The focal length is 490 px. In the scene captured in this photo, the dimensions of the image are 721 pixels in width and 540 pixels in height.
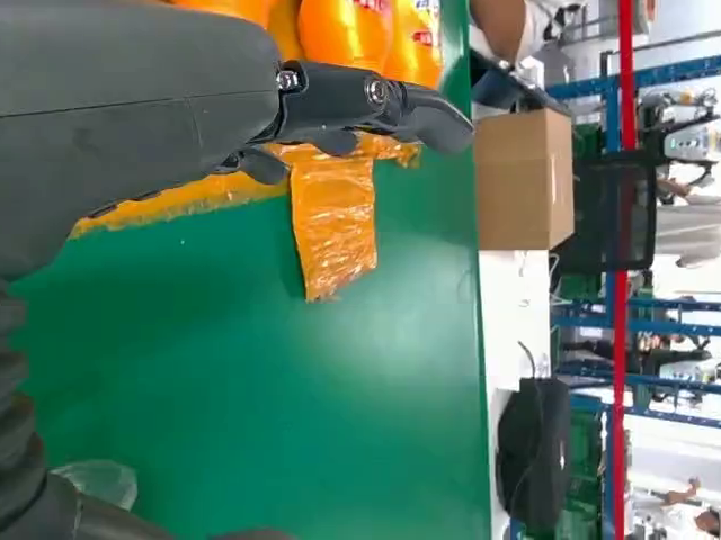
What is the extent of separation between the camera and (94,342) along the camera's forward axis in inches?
10.39

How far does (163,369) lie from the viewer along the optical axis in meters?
0.304

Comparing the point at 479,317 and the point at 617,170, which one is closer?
the point at 479,317

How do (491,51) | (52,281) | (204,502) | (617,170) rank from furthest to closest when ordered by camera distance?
(617,170) > (491,51) > (204,502) > (52,281)

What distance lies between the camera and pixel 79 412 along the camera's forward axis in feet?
0.843

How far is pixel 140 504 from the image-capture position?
11.41 inches

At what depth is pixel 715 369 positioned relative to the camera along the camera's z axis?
11.498 feet

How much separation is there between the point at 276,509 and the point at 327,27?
0.387m

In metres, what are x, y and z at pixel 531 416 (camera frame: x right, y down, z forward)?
(0.316, 0.273, 0.914)

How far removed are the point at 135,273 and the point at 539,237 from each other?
0.625 meters

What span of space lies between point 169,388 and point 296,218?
17.1 cm

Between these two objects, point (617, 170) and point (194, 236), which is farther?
point (617, 170)

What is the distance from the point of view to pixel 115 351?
0.901ft

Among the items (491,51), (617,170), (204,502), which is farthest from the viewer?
(617,170)

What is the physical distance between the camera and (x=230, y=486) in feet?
1.169

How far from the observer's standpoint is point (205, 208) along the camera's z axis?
0.330m

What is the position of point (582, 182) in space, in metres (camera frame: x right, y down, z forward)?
(0.859, -0.338, 1.916)

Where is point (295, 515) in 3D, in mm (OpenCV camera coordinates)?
(-57, 217, 426)

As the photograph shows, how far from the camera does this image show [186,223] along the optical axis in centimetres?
31.7

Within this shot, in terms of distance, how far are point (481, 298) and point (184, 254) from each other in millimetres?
592

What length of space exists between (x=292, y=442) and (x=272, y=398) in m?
0.053

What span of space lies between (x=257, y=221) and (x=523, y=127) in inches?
20.35

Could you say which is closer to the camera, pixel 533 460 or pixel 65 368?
pixel 65 368
